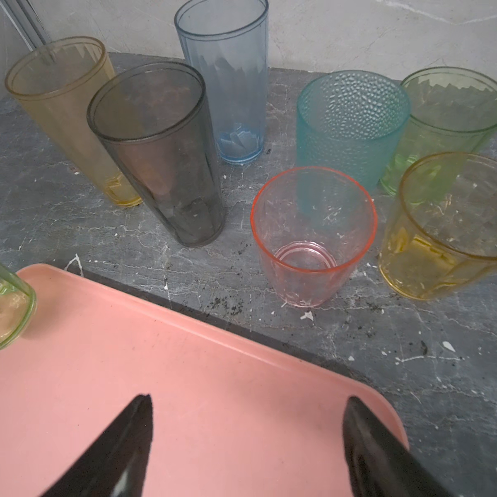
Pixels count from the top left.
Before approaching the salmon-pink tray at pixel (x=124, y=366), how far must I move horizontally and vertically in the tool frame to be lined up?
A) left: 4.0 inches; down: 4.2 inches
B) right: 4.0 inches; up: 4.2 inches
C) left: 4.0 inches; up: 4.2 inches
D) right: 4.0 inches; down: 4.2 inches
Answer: A)
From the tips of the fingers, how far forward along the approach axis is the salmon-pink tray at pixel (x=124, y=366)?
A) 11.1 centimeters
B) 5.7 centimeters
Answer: A)
